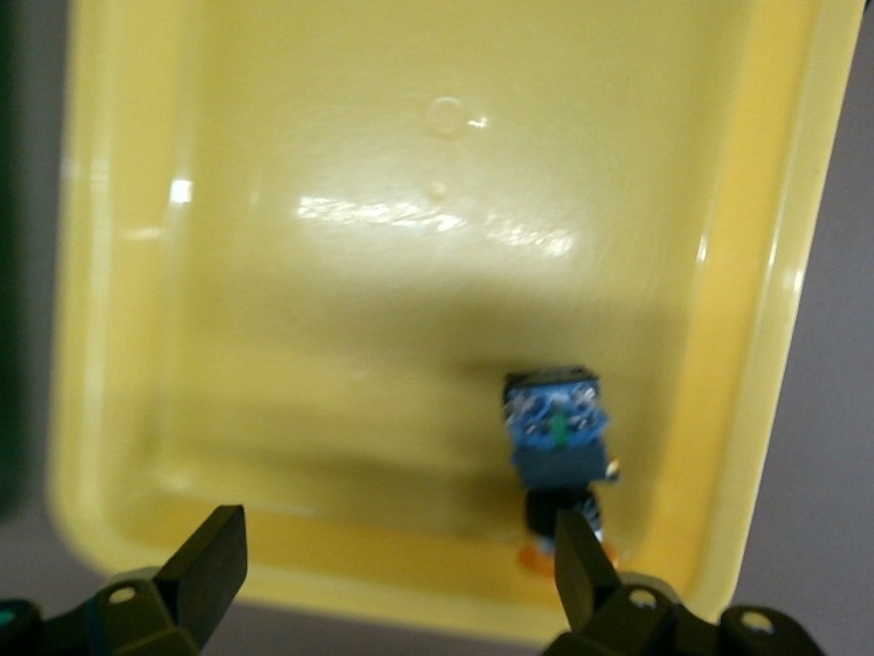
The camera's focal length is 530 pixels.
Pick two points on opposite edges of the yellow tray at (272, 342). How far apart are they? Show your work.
Physical span: about 27.1 cm
Edge pixels: (61, 294), (791, 327)
Apparent span = sqrt((791 - 61)^2 + (327 - 294)^2) = 731 px
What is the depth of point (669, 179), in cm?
21.0
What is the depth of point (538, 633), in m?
0.200
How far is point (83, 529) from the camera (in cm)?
20.7
